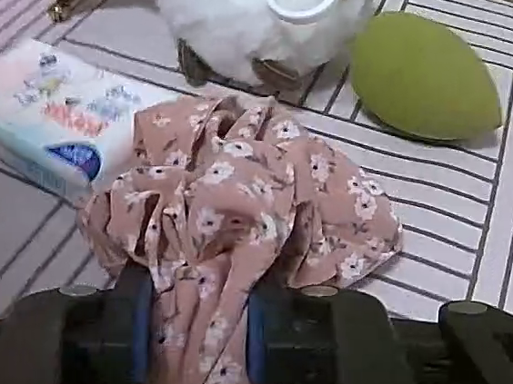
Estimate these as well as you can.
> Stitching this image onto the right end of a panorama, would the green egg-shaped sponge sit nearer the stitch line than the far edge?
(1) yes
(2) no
(2)
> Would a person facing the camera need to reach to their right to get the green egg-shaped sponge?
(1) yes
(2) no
(2)
